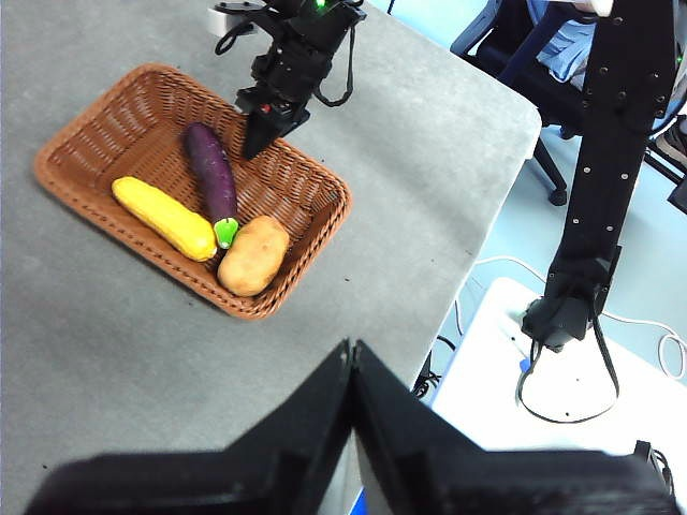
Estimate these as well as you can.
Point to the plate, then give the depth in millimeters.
No plate in view
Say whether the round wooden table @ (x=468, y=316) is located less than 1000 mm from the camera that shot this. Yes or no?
Not visible
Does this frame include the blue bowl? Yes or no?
No
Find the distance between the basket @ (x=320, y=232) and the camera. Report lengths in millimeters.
548
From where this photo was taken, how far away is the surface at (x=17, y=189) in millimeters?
544
